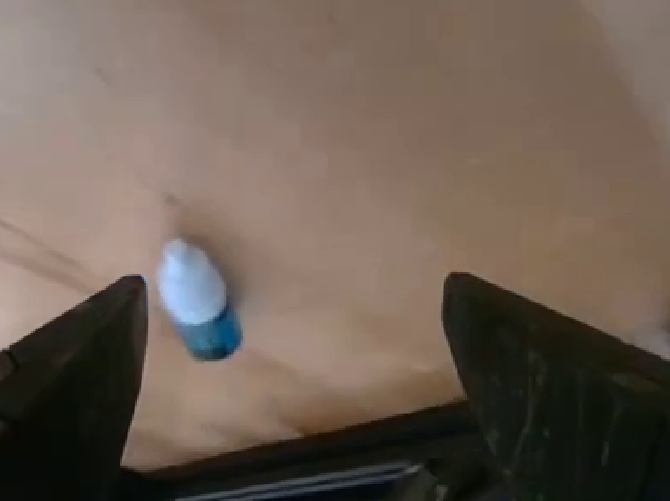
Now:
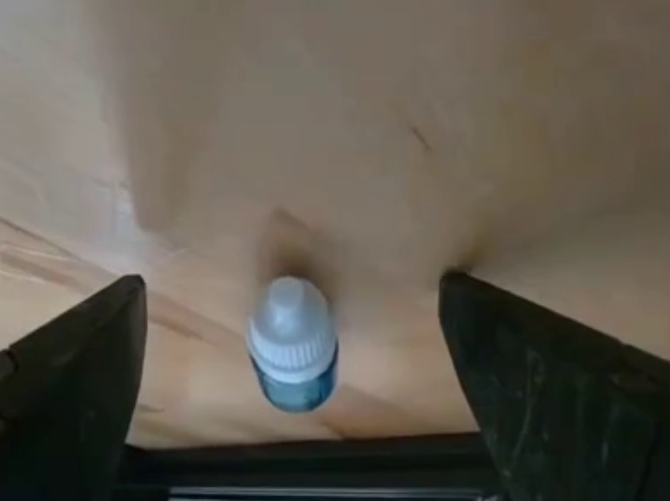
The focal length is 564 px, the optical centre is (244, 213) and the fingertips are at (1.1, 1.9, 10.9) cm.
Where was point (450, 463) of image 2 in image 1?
[390, 445]
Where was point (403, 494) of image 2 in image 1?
[358, 481]
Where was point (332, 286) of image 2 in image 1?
[230, 260]
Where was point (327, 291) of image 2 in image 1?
[224, 263]
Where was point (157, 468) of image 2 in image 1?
[157, 489]
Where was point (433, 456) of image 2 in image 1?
[377, 441]
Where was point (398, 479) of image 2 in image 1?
[352, 465]
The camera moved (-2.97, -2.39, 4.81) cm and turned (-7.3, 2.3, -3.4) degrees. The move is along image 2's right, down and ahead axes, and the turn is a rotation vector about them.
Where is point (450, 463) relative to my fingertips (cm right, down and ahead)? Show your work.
Match in image 1: (390, 445)
Lens distortion: small
Corrected for the turn = (390, 445) rotated by (7.3, -2.3, 3.4) degrees = (349, 370)
Parallax in x = 349 − 450 = -101 px
Pixels from centre = 349 − 244 = 105 px
Depth = (focal length × move right − pixels from centre × move ahead) / parallax = (564 × (-2.97) − 105 × 4.81) / (-101) = (-1675.08 − 505.05) / (-101) = -2180.13 / (-101) = 21.6 cm
Right of the camera ≈ 8.0 cm
Down from the camera ≈ 9.7 cm
Offset = (right, down, depth) − fingertips = (8.0, 9.7, 21.6) − (1.1, 1.9, 10.9) = (6.9, 7.8, 10.7) cm
Is that point where the fingertips would close? no
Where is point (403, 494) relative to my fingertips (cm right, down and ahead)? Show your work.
Match in image 1: (358, 481)
Lens distortion: small
Corrected for the turn = (358, 481) rotated by (7.3, -2.3, 3.4) degrees = (316, 401)
Parallax in y = 401 − 494 = -93 px
Pixels from centre = 401 − 213 = 188 px
Depth = (focal length × move down − pixels from centre × move ahead) / parallax = (564 × (-2.39) − 188 × 4.81) / (-93) = (-1347.96 − 904.28) / (-93) = -2252.24 / (-93) = 24.2 cm
Right of the camera ≈ 6.9 cm
Down from the camera ≈ 12.2 cm
Offset = (right, down, depth) − fingertips = (6.9, 12.2, 24.2) − (1.1, 1.9, 10.9) = (5.8, 10.3, 13.3) cm
Is that point where the fingertips would close? no
